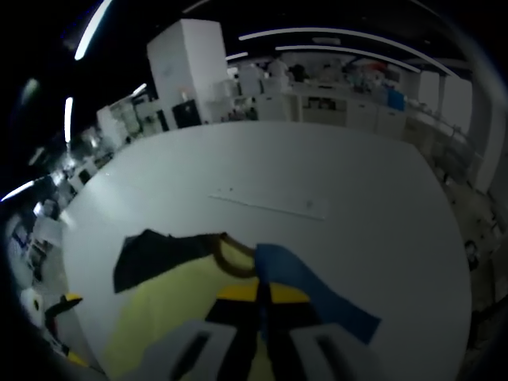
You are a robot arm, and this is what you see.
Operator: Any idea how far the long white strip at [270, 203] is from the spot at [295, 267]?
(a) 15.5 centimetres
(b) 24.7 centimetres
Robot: b
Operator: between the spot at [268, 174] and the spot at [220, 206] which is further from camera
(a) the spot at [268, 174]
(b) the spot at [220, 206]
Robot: a
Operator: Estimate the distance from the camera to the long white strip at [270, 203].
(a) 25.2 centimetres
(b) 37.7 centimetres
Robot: b
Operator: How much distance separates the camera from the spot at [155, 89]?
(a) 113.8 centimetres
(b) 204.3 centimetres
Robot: b
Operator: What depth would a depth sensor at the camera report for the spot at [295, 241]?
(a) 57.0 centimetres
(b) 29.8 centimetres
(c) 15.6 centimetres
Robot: b
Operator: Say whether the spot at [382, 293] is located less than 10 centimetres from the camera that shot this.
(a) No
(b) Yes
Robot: a
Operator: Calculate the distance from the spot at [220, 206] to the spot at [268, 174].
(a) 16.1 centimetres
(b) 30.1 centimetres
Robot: a
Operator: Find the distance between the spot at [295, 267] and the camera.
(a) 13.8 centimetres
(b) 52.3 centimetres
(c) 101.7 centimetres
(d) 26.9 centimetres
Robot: a
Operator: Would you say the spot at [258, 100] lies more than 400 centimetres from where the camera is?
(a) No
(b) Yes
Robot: a
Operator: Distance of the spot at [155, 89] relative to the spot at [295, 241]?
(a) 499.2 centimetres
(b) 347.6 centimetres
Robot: b
